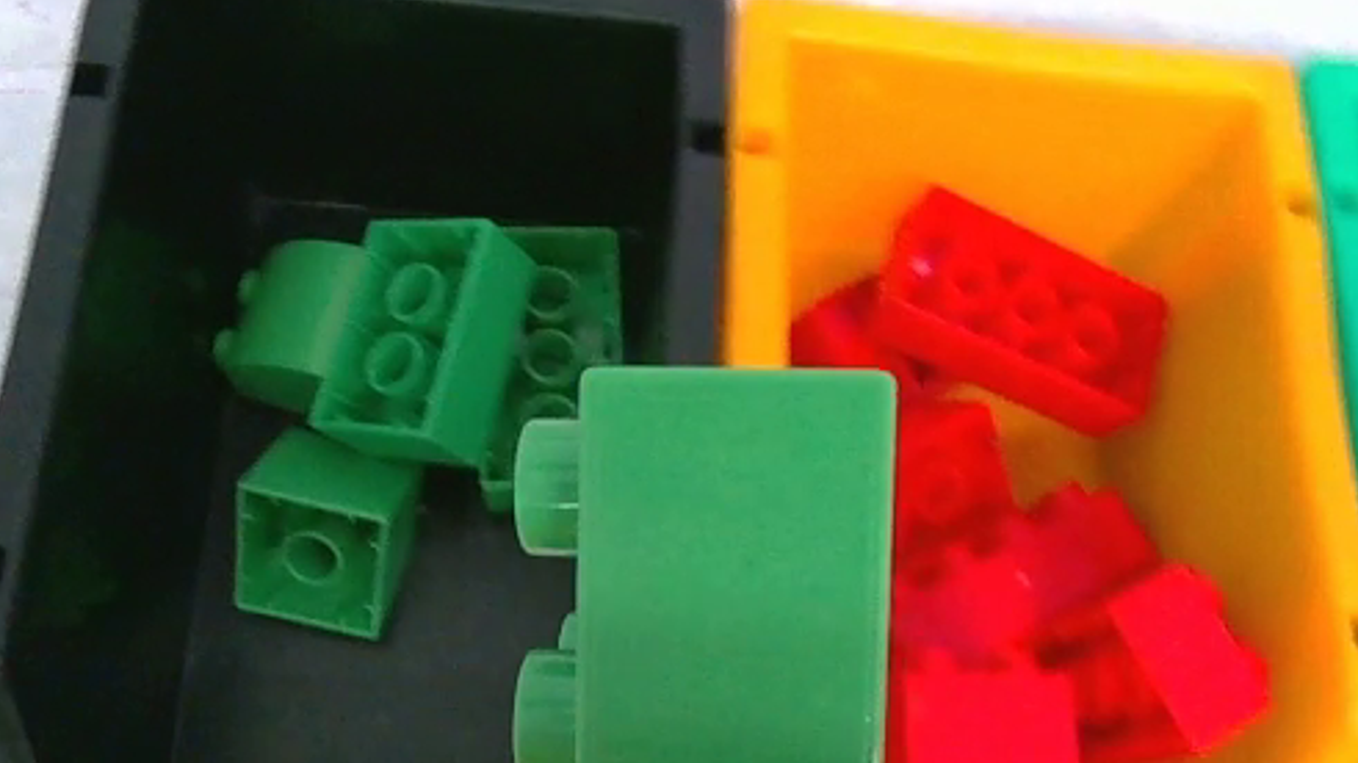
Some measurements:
> Which side should I shove the black bin at (40,498) from, right or left, so it slides out of the frame across the more distant side edge?
left
> If the goal is to get the red legos farther from the photo's vertical midline, should I tap its left or right side?
left
